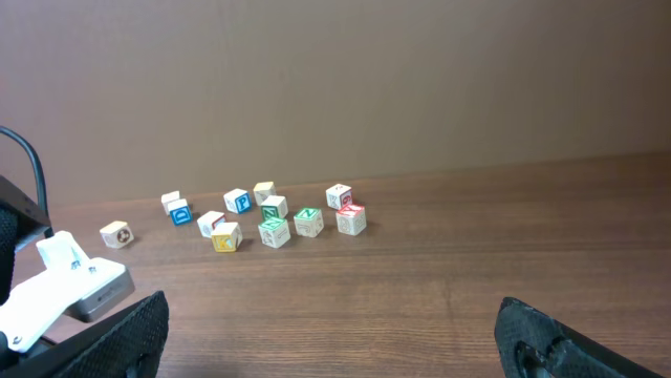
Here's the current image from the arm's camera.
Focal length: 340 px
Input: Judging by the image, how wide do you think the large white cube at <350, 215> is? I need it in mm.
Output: 39
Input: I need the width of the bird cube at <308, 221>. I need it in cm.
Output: 3.9
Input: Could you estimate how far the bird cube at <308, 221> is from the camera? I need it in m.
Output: 0.467
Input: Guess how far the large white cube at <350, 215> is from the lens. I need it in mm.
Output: 459
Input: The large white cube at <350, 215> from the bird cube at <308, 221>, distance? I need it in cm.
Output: 5.8
